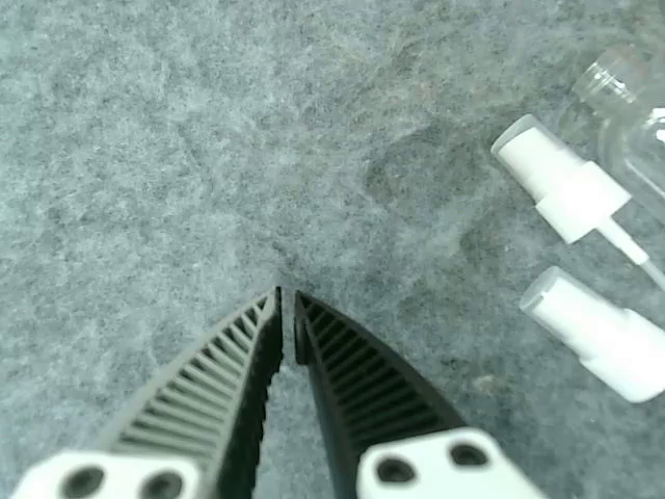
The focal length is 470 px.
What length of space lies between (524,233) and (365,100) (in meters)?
0.067

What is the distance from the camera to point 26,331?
0.144 meters

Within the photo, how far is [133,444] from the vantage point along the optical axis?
8.1 centimetres

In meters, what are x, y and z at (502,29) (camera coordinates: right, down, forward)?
(0.058, -0.076, 0.160)

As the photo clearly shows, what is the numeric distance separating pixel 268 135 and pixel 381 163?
0.126 feet

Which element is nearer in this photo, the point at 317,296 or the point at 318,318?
the point at 318,318

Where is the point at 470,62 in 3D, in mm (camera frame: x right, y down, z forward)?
(47, -64, 158)

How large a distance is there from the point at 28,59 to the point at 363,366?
0.157 metres

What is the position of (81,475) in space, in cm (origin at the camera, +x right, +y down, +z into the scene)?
(-3.8, 3.4, 7.1)

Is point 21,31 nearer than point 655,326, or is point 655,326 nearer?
point 655,326

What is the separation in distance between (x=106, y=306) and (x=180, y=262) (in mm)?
26

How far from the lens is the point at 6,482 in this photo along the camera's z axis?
0.443 ft

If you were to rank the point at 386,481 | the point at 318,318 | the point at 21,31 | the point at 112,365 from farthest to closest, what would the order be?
the point at 21,31 > the point at 112,365 > the point at 318,318 > the point at 386,481

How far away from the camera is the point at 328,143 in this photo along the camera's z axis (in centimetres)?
15.4

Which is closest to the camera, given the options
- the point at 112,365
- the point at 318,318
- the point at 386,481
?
the point at 386,481

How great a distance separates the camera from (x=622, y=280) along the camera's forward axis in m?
0.143

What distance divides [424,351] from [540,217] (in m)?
0.056

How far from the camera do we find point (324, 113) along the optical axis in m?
0.156

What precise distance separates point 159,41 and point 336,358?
128 millimetres

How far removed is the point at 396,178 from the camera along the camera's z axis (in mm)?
151

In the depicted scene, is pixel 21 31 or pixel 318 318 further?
pixel 21 31

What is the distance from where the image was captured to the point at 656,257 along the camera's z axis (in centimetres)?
14.4

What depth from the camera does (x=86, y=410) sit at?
13.9cm
